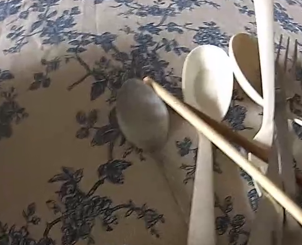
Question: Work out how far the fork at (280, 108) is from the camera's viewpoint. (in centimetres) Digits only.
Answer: 16.6

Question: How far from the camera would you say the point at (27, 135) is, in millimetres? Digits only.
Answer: 167

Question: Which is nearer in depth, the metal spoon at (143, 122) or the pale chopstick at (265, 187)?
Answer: pale chopstick

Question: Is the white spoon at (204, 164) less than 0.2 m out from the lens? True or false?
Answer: true

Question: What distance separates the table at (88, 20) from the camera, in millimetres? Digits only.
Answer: 254

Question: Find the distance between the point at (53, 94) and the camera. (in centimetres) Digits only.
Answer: 19.0

